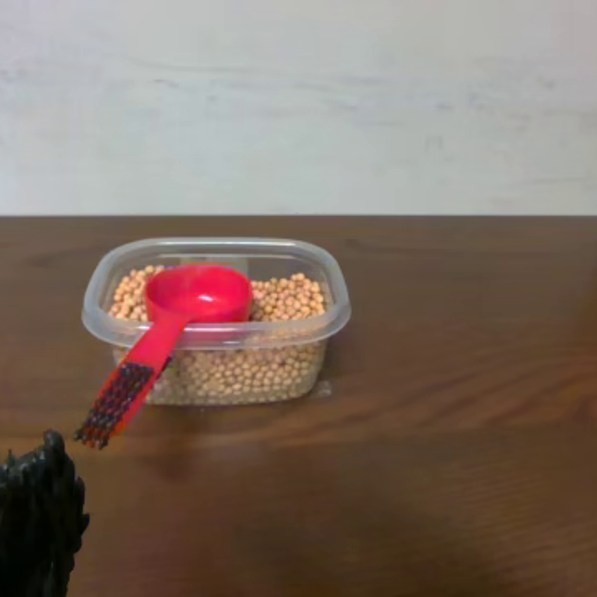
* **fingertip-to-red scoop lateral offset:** 4 inches left
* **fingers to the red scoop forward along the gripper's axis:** 10 inches
